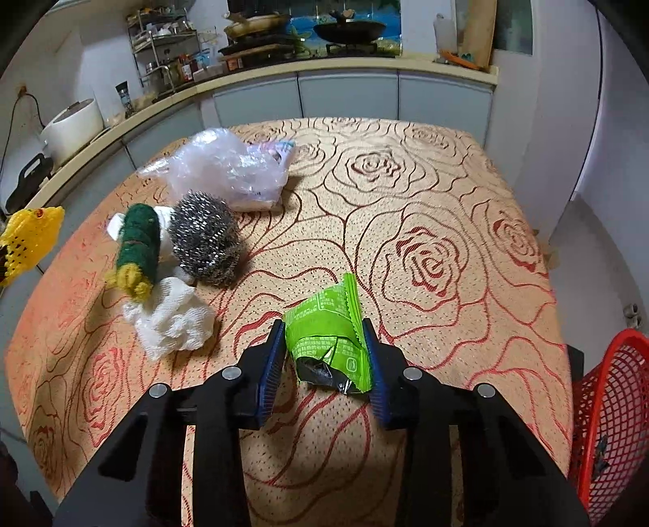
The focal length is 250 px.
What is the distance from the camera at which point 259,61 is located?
31.46 inches

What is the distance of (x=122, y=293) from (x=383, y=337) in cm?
21.8

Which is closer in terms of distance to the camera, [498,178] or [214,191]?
[214,191]

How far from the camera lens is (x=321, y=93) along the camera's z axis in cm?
75.3

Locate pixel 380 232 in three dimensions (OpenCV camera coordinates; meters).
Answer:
(0.044, -0.025, 0.185)

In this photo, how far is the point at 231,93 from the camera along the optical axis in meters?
0.77

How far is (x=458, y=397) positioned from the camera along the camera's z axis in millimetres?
65

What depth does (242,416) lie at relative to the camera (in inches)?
2.43

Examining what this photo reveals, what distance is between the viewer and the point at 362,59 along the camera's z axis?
2.077ft

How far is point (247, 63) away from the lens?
0.82 metres

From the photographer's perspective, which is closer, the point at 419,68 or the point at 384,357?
the point at 384,357

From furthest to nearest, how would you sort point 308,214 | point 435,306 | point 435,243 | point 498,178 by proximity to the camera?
point 498,178, point 308,214, point 435,243, point 435,306

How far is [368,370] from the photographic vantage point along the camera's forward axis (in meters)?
0.09

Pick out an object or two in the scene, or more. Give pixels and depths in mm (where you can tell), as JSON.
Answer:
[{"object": "green wrapper", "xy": [331, 343], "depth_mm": 95}, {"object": "red basket", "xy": [609, 405]}, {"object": "rose-patterned table", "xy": [426, 251], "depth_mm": 168}]

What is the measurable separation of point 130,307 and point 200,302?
47 mm

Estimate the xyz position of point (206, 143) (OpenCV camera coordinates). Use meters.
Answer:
(-0.088, -0.094, 0.160)

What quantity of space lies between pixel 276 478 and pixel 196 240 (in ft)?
0.46

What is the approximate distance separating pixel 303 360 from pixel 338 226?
122 millimetres
